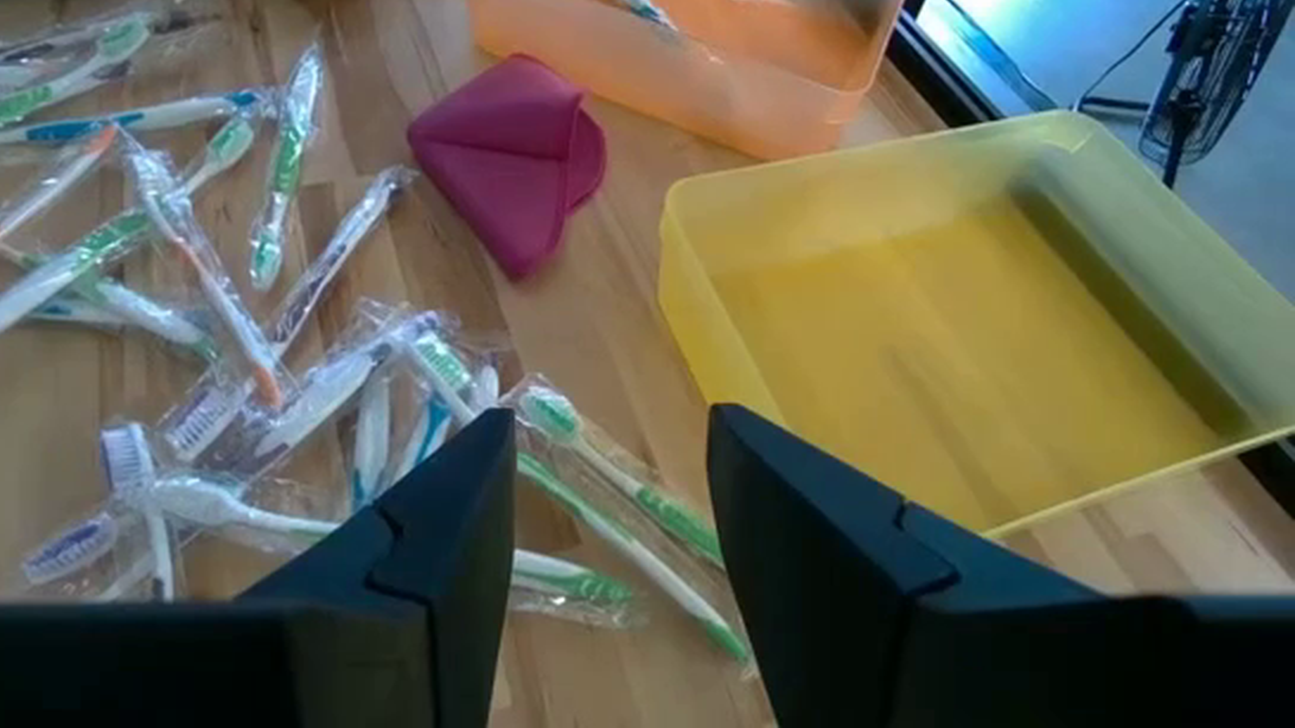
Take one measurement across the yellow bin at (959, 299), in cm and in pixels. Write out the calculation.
Actual span ≈ 19.2 cm
Opposite edges: (946, 134), (1016, 524)
Span in pixels = √((1016 − 946)² + (524 − 134)²) = 396 px
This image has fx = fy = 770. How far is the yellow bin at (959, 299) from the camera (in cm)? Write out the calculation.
Depth = focal length × actual span ÷ span in pixels = 770 × 19.2 ÷ 396 = 37.3 cm
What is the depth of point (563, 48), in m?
0.46
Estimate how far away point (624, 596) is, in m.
0.30
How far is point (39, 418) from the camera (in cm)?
32.5
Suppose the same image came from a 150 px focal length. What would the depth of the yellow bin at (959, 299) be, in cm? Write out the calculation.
Depth = focal length × actual span ÷ span in pixels = 150 × 19.2 ÷ 396 = 7.3 cm
